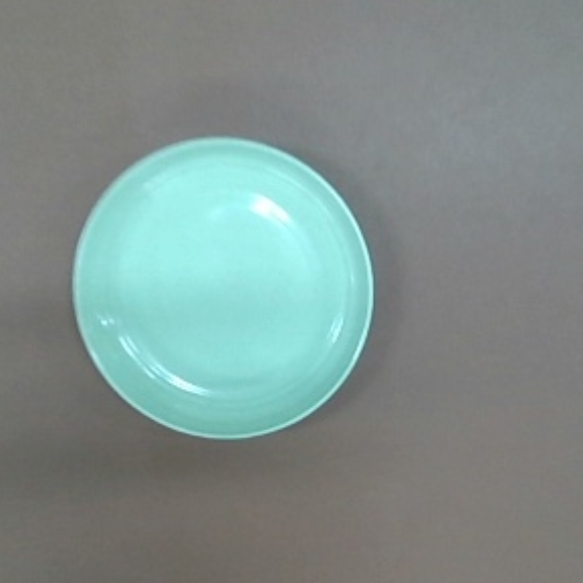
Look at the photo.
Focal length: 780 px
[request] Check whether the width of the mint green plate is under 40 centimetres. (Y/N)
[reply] Y
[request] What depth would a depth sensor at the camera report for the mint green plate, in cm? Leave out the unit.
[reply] 53.7
